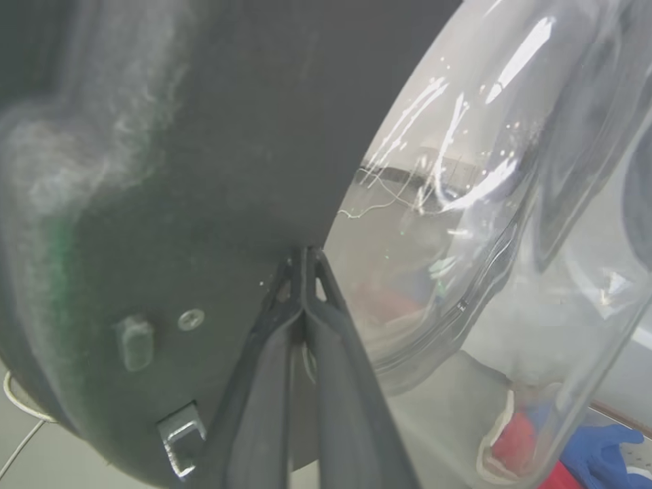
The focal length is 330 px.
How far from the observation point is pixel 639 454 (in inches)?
17.53

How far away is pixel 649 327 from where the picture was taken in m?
0.434

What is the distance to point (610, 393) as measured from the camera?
500 millimetres

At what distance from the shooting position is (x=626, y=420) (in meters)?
0.466

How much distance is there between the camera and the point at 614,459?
1.278ft

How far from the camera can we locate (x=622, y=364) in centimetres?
46.5

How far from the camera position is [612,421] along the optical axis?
453 mm

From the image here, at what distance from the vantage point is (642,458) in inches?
17.47

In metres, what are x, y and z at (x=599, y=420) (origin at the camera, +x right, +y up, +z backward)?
(0.377, -0.244, -0.457)
